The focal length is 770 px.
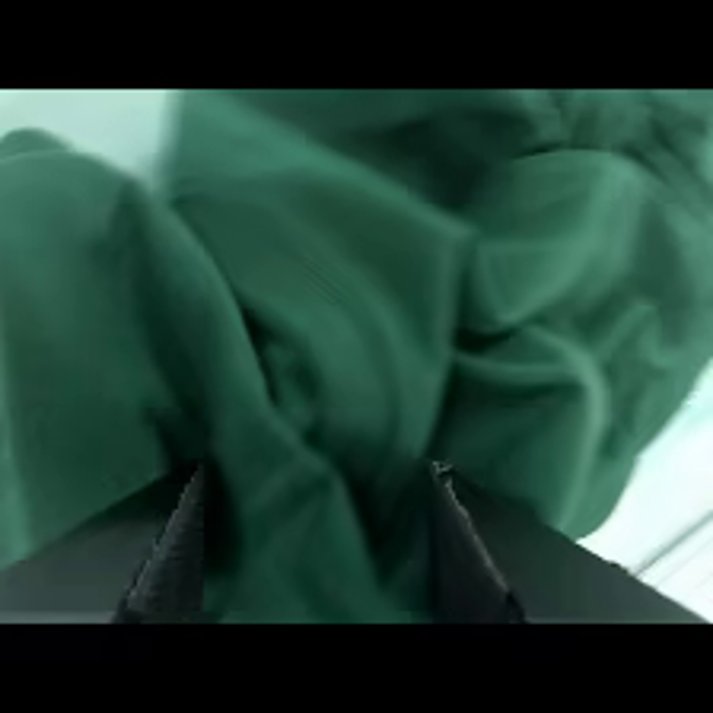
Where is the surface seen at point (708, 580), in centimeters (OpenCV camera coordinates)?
(21.4, 12.1, 43.6)

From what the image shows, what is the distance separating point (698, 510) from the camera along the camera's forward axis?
1.380 feet

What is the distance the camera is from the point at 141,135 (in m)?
0.239

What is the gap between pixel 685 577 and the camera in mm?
425

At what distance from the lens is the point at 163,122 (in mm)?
242

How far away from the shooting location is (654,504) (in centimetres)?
39.9

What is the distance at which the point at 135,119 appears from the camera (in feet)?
0.778

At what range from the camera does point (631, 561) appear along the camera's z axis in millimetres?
399

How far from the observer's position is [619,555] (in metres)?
0.392

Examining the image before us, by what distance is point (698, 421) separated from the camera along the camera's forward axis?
0.409 m
